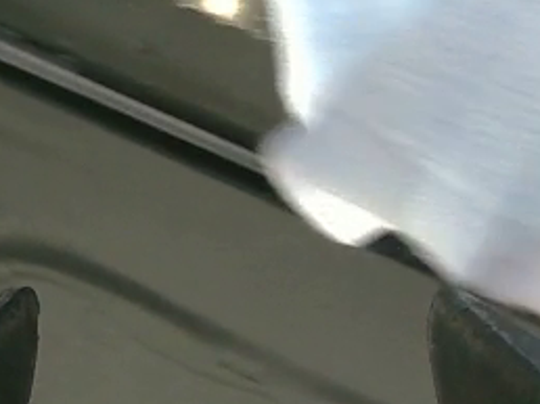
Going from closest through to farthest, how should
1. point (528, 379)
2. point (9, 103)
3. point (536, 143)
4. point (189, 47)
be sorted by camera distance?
point (528, 379)
point (536, 143)
point (189, 47)
point (9, 103)

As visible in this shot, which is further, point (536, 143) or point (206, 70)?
point (206, 70)

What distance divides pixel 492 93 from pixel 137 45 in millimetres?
97

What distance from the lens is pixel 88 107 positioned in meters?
0.241

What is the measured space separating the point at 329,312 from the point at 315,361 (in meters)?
0.018

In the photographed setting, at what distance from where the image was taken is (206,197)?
0.788ft

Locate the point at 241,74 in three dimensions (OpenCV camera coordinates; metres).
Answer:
(-0.008, -0.035, 0.223)

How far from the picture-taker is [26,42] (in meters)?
0.239

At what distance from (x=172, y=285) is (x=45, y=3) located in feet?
0.304

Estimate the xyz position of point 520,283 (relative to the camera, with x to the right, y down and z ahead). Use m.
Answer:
(0.064, 0.021, 0.212)

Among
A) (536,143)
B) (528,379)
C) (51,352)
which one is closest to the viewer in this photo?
(528,379)

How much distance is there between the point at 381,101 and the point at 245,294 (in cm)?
7.5

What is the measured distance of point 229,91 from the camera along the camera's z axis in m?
0.227

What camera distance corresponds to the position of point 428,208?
0.696ft

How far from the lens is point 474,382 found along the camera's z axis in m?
0.125

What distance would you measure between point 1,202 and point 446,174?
0.465 feet

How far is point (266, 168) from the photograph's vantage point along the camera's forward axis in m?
0.234

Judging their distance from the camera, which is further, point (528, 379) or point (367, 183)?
point (367, 183)

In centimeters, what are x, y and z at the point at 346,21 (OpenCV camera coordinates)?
(1.9, -4.4, 20.4)

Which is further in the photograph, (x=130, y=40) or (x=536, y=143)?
(x=130, y=40)

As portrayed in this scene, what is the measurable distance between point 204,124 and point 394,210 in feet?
0.196

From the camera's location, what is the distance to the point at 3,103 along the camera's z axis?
0.247 m

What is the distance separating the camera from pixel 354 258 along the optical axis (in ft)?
0.769
